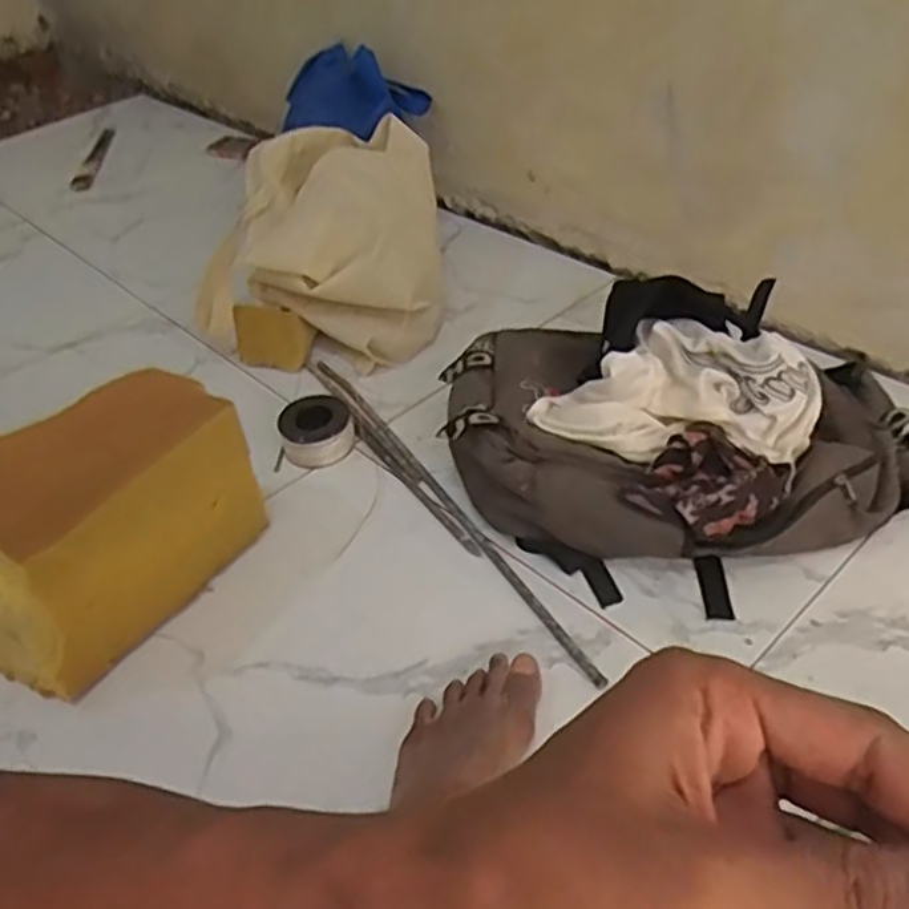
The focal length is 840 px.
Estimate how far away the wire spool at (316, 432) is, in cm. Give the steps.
Opposite edges: (277, 430), (355, 430)
Actual size ≈ 9.2 cm
Size in pixels = 355 - 277 = 78 px
Depth = focal length · actual size / size in pixels = 840 · 9.2 / 78 = 99.1 cm
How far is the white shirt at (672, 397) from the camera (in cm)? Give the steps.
Opposite edges: (531, 404), (821, 408)
Actual size ≈ 29.9 cm
Size in pixels = √((821 - 531)² + (408 - 404)²) = 290 px
Depth = focal length · actual size / size in pixels = 840 · 29.9 / 290 = 86.6 cm
